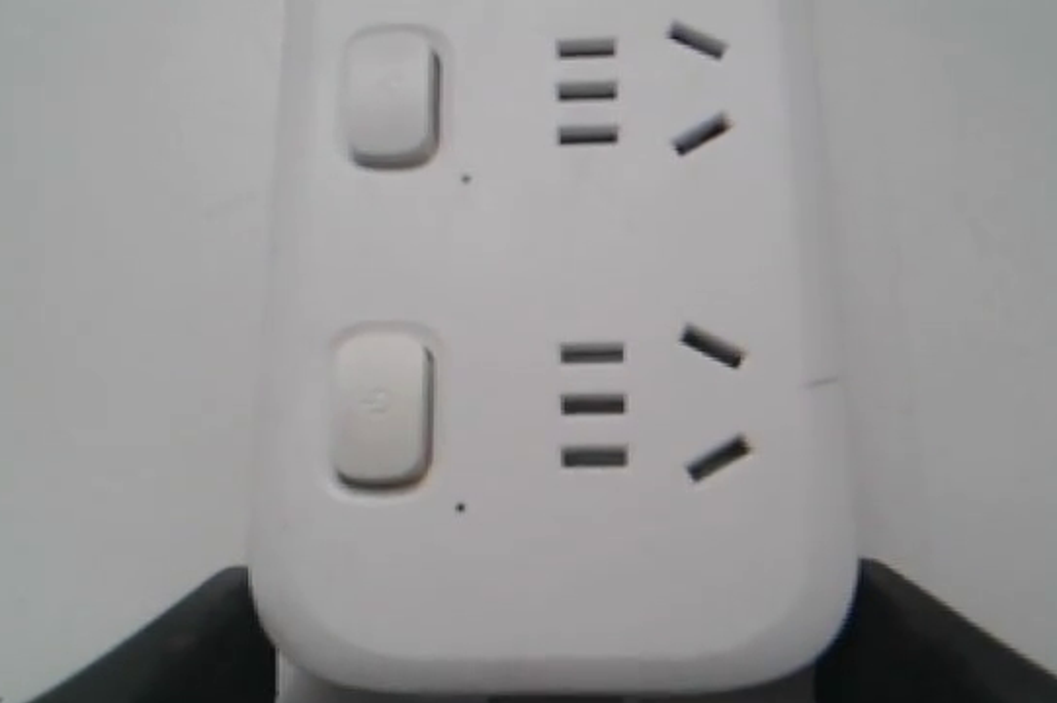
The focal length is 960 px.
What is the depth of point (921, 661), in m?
0.09
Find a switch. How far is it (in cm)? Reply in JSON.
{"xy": [391, 65], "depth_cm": 11.2}
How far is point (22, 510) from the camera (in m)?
0.14
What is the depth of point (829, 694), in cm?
11.6
